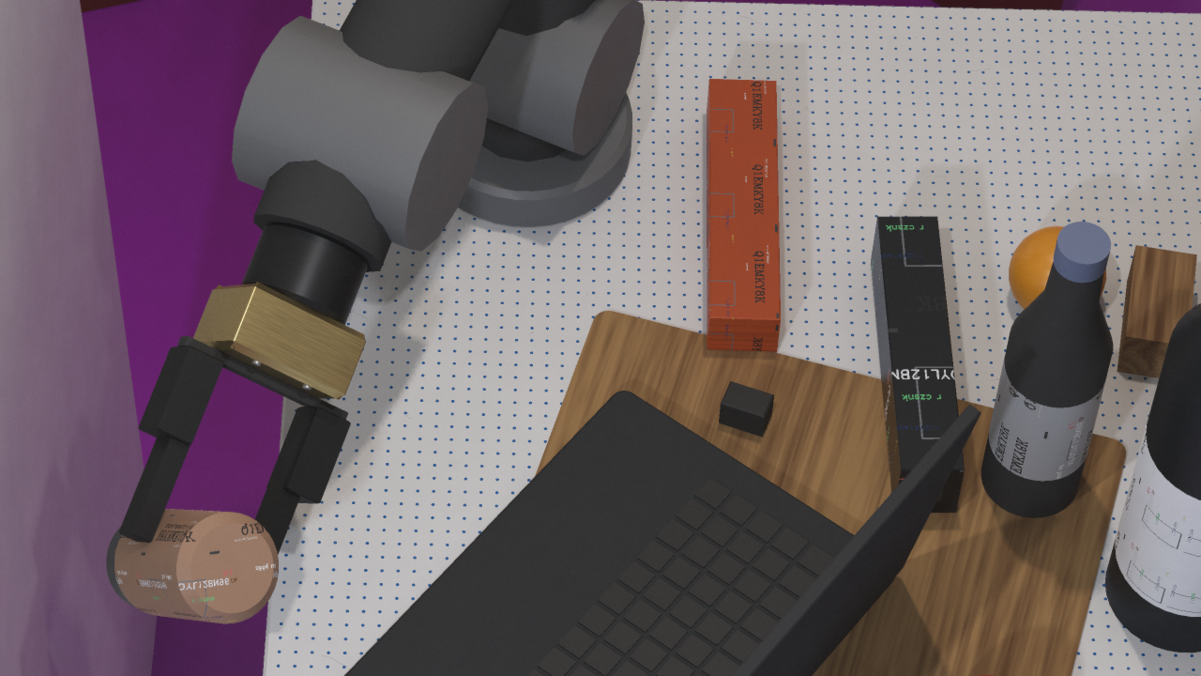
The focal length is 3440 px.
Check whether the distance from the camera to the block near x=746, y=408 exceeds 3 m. no
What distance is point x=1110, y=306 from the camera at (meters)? 2.17 m
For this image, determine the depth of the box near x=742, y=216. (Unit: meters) 2.16 m
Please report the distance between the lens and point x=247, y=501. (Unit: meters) 2.98 m
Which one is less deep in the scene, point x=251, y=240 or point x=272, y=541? point x=272, y=541
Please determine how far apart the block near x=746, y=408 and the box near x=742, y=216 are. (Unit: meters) 0.14 m
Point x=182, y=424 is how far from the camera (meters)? 1.92 m
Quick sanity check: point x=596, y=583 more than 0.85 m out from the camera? yes
